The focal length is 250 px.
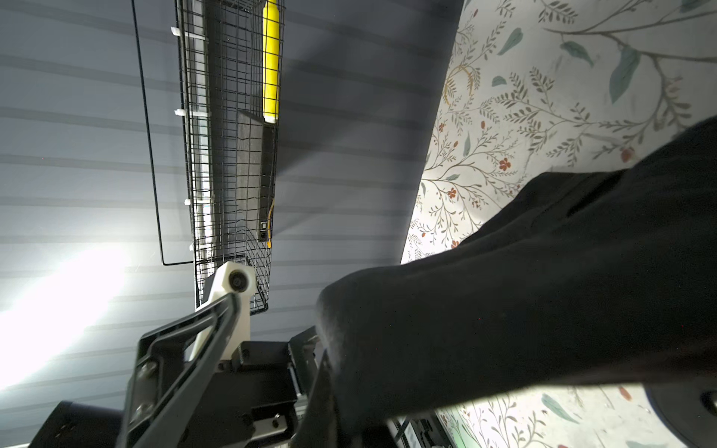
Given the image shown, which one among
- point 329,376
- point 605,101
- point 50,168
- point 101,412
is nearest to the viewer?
point 329,376

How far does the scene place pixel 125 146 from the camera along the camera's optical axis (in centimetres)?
36.6

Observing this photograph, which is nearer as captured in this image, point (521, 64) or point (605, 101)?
point (605, 101)

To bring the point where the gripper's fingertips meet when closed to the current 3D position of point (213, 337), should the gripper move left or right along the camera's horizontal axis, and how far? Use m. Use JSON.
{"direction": "left", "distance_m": 0.070}

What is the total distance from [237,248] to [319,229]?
0.155 meters

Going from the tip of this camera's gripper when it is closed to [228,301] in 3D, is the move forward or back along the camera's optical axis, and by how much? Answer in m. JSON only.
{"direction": "forward", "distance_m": 0.045}

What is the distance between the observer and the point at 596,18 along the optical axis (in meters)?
0.217

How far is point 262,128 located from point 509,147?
0.929 feet

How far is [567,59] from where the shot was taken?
0.779ft

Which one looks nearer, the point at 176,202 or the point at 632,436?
the point at 632,436

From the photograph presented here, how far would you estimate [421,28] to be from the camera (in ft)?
1.360

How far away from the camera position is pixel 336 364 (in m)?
0.080

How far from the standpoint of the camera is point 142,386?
139mm

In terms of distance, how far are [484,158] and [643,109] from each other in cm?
14.4

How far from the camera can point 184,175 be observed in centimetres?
39.9

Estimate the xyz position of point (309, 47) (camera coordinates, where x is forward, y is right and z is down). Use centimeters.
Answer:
(38.3, -5.4, -24.3)

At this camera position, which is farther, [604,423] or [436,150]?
[436,150]

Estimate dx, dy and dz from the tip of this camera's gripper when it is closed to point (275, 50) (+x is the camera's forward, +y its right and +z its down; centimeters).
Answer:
(15.8, -6.9, -20.8)

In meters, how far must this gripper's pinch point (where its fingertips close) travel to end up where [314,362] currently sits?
0.151

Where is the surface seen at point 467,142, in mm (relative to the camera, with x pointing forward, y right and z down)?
(356, 174, -100)

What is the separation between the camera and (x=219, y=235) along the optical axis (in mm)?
438

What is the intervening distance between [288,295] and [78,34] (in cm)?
48.6

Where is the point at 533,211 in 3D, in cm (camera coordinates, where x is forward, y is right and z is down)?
(22.0, 16.5, -0.6)

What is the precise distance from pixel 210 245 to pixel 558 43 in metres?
0.522

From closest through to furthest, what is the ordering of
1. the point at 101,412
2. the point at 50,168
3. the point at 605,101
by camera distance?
the point at 101,412, the point at 605,101, the point at 50,168

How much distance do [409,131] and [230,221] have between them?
0.362 metres

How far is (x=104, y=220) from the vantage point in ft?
1.290
